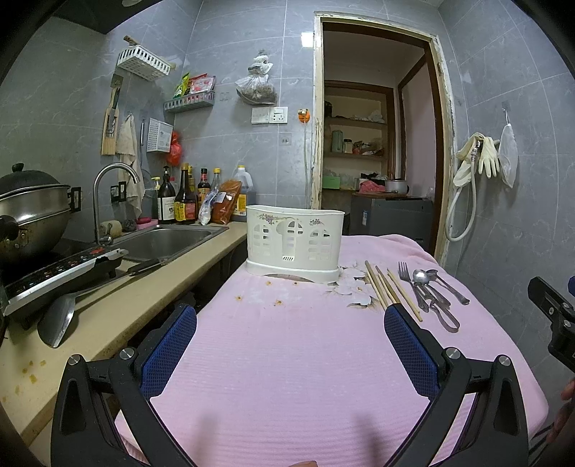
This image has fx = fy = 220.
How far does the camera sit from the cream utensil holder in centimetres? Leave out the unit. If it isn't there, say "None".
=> 39.4
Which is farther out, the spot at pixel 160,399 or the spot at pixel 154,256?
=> spot at pixel 154,256
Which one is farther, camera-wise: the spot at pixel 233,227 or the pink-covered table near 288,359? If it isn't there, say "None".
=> spot at pixel 233,227
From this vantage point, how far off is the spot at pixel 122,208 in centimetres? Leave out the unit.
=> 71.5
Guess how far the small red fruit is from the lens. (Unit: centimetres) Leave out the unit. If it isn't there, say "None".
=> None
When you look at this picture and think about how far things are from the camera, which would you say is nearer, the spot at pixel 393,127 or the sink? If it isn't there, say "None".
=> sink
